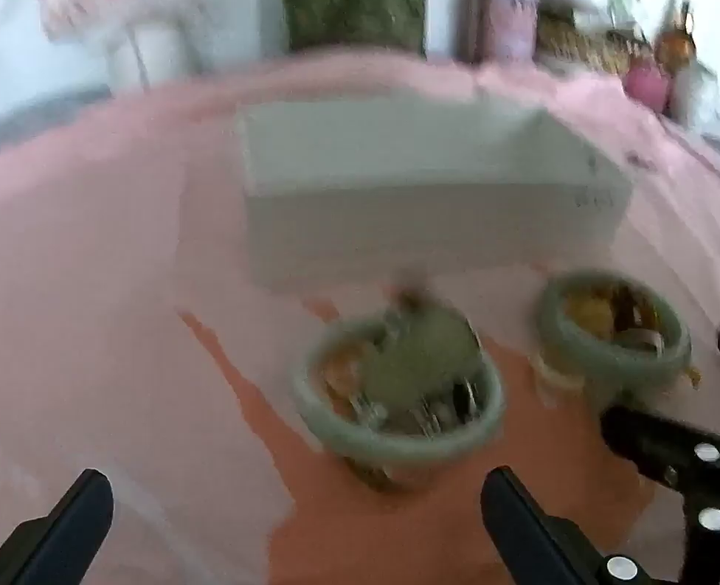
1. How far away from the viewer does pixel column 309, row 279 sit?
18.3 cm
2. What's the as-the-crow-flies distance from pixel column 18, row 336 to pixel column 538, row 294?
22.3 cm
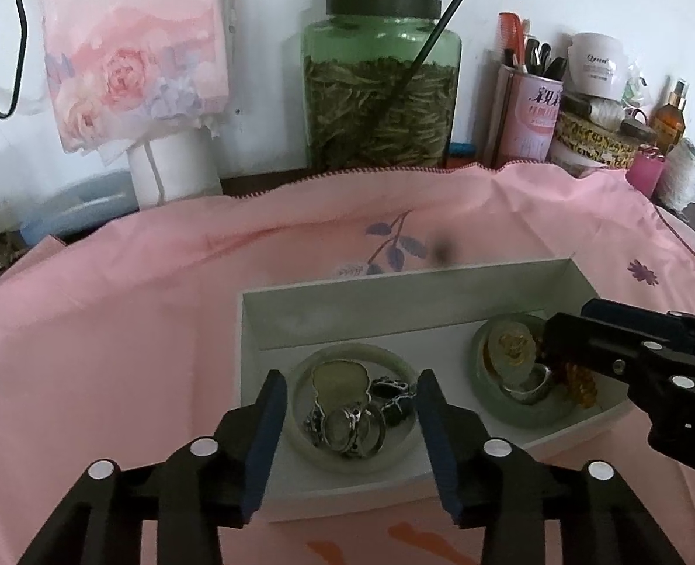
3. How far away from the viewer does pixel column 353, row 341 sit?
19.1 cm
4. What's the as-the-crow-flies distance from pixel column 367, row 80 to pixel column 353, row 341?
17.0 cm
